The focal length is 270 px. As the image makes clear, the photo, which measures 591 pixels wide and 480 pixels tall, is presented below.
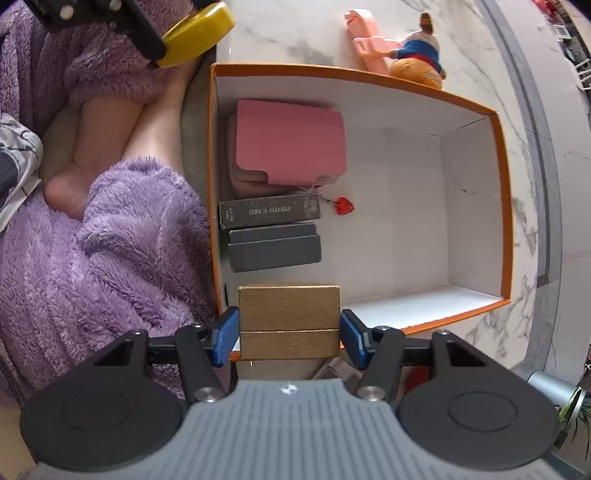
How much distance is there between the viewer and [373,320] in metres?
0.250

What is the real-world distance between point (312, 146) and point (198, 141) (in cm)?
14.2

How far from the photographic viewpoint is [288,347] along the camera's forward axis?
0.139 metres

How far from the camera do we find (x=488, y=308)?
22.3cm

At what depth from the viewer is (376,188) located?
12.20 inches

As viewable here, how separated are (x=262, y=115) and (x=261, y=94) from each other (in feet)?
0.064

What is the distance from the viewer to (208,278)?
0.238m

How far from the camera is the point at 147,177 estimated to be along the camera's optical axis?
24.1cm

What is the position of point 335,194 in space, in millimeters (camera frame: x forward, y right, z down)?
(302, 52, -60)

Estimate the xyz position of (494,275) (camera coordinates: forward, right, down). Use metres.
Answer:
(0.252, 0.233, 0.031)

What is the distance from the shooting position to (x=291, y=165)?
0.234 m

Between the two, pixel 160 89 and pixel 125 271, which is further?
pixel 160 89

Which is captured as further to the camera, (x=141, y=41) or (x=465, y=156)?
(x=465, y=156)

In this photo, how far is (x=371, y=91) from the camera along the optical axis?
0.691ft

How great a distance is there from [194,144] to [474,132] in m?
0.332

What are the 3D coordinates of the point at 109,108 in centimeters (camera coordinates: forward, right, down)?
(24.5, -21.2, -16.6)

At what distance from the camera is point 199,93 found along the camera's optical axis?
305mm

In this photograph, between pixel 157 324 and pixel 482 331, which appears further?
pixel 482 331

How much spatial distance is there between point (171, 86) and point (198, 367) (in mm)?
354

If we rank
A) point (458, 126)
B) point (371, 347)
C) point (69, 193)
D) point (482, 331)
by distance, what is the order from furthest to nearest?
point (482, 331)
point (458, 126)
point (69, 193)
point (371, 347)

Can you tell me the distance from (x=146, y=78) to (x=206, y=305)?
27.3cm

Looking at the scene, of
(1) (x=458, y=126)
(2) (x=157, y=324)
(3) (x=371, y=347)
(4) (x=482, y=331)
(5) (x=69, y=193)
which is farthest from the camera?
(4) (x=482, y=331)

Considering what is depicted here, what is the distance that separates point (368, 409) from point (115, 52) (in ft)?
1.188
